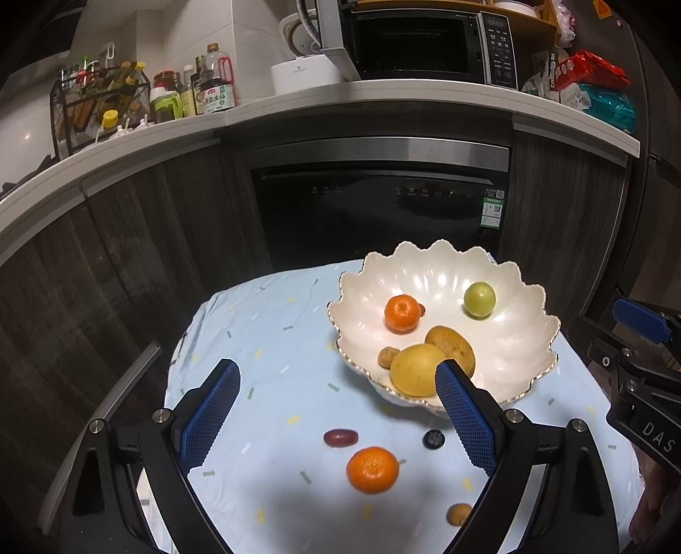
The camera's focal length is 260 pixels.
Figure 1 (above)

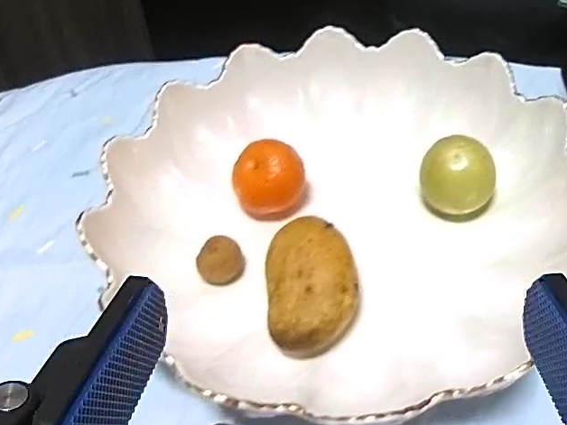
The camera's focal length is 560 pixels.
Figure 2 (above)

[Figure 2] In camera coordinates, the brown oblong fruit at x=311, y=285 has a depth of 0.269m.
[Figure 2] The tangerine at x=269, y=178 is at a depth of 0.331m.
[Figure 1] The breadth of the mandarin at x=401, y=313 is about 0.048m.
